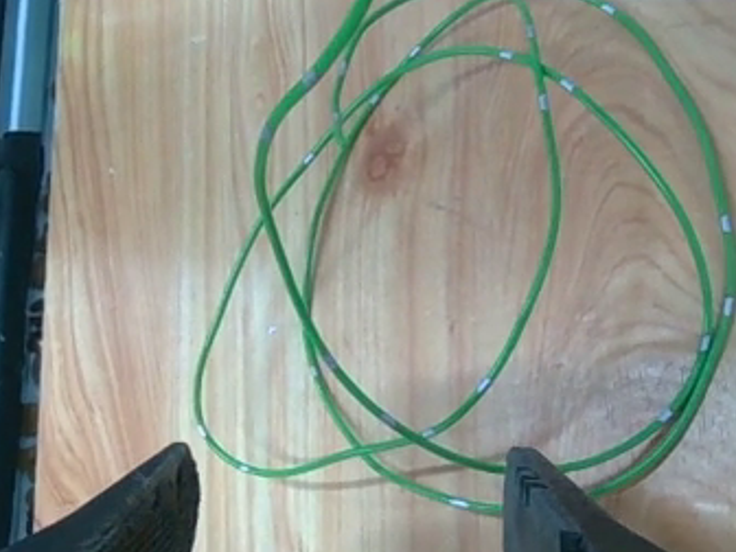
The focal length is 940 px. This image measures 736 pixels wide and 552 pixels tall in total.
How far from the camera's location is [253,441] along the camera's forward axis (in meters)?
0.206

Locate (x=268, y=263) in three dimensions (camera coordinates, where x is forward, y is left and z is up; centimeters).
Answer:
(21.7, 2.3, 0.2)

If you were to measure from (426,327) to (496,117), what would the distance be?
44 millimetres

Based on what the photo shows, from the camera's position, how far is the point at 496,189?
7.28 inches

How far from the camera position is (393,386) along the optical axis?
0.188 meters

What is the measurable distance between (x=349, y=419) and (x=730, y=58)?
0.098 meters

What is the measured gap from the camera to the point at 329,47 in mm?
222

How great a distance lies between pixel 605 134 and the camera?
0.174 metres

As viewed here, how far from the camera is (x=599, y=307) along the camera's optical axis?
166mm

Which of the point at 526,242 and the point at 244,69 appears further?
the point at 244,69

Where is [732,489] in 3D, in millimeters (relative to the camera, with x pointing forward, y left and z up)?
(145, -58, -34)

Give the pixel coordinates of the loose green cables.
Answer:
(548, 182)

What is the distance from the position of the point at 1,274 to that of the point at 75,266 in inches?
1.39

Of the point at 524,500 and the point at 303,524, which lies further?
the point at 303,524

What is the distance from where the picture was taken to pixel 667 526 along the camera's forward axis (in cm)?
14.9

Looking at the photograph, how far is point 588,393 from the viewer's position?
0.163 metres

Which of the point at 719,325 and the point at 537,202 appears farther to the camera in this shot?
the point at 537,202

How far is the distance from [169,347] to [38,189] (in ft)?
0.296
